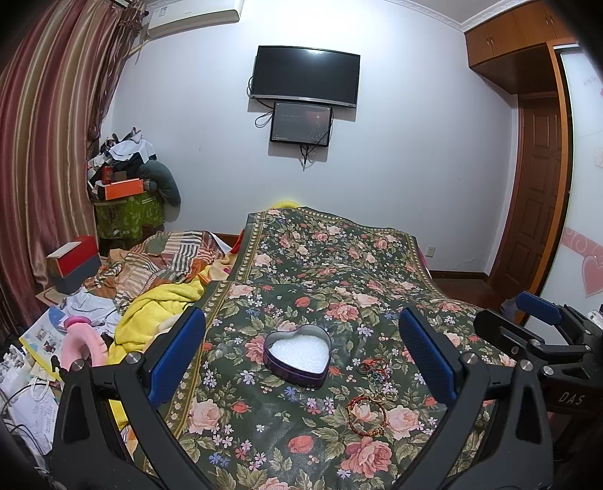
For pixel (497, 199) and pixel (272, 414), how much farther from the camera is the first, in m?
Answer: 1.44 m
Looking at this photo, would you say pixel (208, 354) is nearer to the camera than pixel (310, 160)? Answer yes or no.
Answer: yes
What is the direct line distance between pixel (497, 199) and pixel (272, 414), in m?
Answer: 2.53 m
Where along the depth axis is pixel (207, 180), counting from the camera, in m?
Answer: 1.61 m
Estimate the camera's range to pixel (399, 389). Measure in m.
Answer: 0.27 m
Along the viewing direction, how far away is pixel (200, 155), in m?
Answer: 1.53 m
